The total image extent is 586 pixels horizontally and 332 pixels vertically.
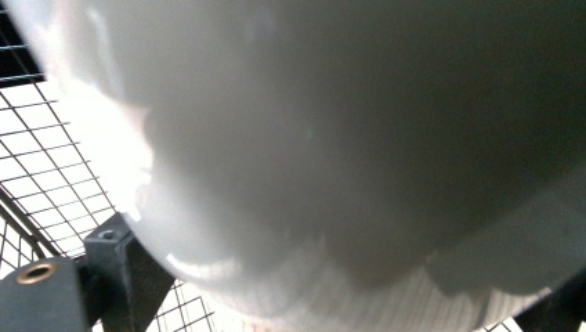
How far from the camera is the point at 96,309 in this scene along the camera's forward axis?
0.204 ft

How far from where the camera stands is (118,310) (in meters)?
0.07

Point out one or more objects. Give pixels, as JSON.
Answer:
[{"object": "tumbler", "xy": [346, 139]}]

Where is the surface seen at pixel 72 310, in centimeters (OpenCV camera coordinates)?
(-3.9, 2.6, 5.3)

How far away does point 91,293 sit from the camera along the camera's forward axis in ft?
0.20

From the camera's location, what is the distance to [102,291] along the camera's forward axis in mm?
65

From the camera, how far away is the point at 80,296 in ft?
0.18

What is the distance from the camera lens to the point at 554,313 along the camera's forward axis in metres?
0.07

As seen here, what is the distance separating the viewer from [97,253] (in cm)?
6.5

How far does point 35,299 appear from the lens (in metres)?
0.05
